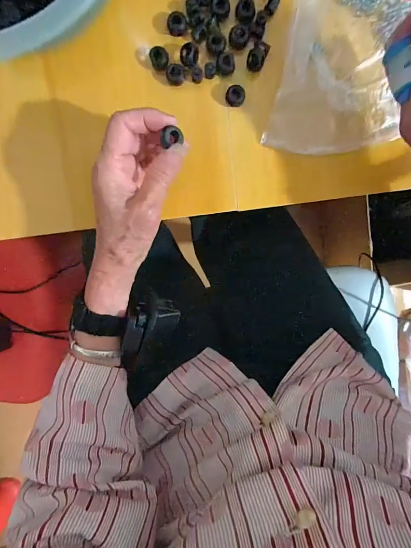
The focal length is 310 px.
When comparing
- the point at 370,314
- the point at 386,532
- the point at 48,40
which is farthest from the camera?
the point at 370,314

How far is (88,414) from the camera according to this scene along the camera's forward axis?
0.846ft

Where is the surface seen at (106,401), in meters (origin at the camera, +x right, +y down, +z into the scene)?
(-0.087, 0.113, 0.271)

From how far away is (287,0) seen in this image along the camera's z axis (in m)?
0.27

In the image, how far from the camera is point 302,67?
268 mm

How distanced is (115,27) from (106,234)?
195 mm

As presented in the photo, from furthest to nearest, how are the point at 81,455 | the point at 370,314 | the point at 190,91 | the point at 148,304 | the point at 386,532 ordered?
the point at 370,314
the point at 148,304
the point at 190,91
the point at 81,455
the point at 386,532

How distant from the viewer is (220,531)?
7.74 inches

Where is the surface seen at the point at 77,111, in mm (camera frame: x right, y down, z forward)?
(-123, -155, 293)

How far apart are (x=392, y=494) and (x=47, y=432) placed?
0.26 metres

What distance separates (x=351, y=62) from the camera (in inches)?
10.90

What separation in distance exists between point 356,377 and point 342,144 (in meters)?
0.23

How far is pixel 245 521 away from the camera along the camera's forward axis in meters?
0.20

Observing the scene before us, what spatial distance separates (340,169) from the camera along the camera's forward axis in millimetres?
294

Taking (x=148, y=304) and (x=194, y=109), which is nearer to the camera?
(x=194, y=109)

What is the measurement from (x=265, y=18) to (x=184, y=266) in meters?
0.27

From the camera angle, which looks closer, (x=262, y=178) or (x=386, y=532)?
(x=386, y=532)

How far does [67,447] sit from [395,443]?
11.78 inches

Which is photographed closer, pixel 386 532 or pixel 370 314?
pixel 386 532

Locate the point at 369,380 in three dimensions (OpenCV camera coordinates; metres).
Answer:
(0.170, 0.110, 0.317)

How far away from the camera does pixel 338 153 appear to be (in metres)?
0.29

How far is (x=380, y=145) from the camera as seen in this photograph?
0.943ft

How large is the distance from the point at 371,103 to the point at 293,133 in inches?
2.96
